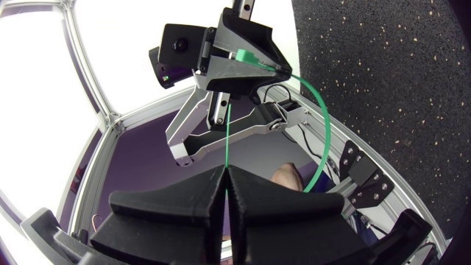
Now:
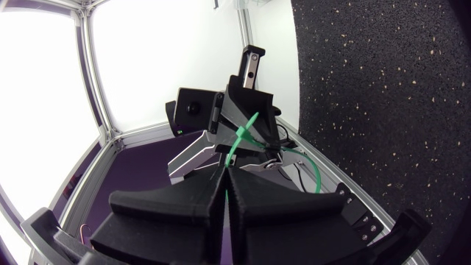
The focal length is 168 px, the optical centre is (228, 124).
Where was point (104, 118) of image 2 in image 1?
[101, 104]
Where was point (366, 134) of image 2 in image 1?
[371, 90]
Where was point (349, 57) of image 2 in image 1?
[347, 14]
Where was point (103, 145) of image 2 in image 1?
[103, 131]
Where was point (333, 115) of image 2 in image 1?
[335, 72]
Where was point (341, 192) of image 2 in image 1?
[350, 150]
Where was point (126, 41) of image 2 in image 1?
[113, 23]
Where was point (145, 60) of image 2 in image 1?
[135, 38]
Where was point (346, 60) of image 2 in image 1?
[344, 17]
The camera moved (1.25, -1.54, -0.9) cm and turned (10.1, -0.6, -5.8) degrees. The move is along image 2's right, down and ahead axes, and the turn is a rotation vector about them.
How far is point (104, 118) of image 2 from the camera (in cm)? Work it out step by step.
Same point in image 1: (101, 104)
Lens distortion: too large to triangulate
Depth ~ 66.2 cm
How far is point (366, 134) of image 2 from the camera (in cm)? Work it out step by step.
Same point in image 1: (371, 90)
Lens distortion: too large to triangulate
Depth ~ 23.3 cm
